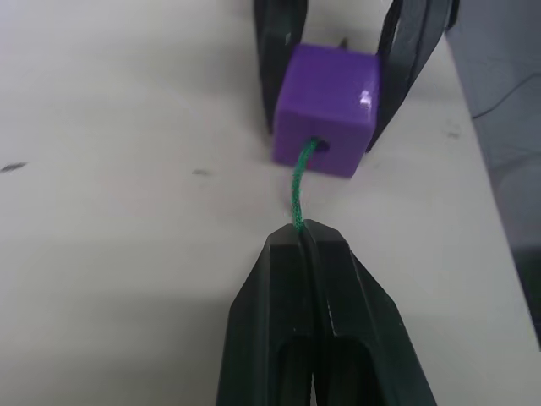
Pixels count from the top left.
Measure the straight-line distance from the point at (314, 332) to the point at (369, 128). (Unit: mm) About 60 mm, straight-line.
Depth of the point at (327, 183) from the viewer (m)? The camera is 0.115 m from the point at (327, 183).
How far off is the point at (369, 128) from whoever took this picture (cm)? I'd say 9.6 cm.
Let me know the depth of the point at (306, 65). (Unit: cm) The depth is 10.5 cm.
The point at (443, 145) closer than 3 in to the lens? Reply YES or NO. NO
